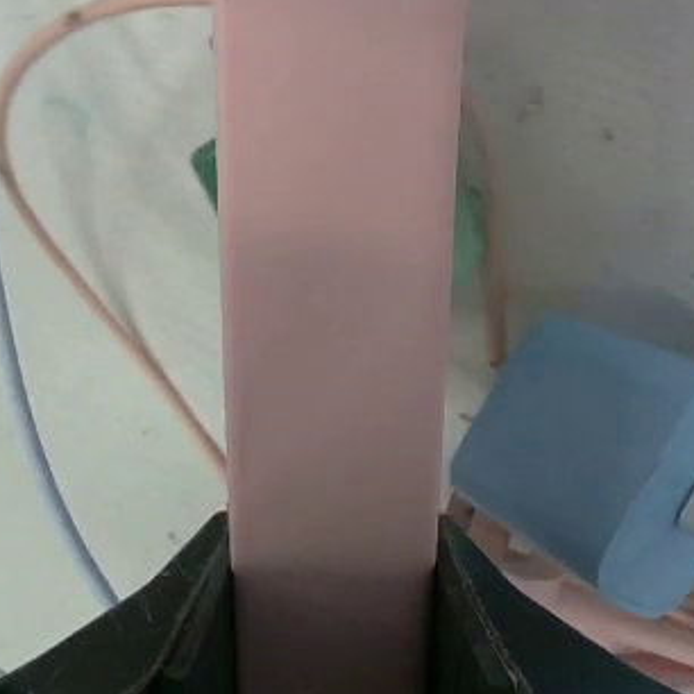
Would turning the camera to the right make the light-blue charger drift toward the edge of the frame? no
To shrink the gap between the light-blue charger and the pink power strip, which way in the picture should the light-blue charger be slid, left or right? left
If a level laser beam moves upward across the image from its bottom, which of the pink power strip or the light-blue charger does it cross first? the light-blue charger
